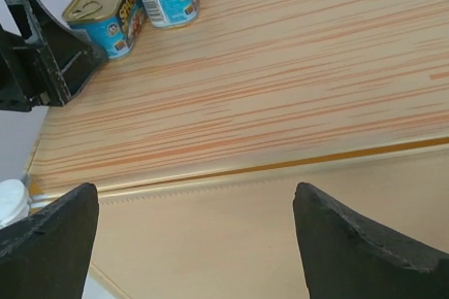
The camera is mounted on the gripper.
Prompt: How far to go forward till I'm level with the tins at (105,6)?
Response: 25.0 centimetres

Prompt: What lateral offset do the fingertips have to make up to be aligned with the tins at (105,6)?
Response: left 8.3 centimetres

